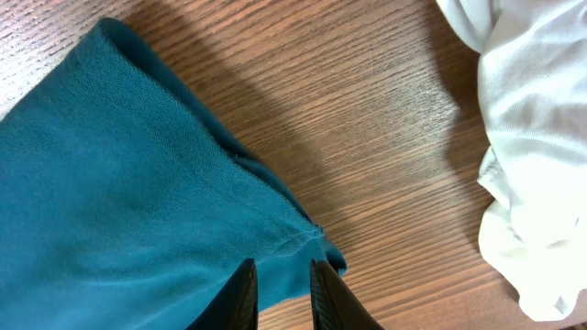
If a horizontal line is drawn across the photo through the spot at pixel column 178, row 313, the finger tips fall above it.
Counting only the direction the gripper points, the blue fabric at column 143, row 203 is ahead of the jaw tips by 6.4 centimetres.
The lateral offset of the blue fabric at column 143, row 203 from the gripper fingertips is 7.9 centimetres to the left.
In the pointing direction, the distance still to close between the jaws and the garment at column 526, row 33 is 4.7 centimetres.
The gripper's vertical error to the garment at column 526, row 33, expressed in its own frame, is 7.0 centimetres up.
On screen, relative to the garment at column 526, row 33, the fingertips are lower.
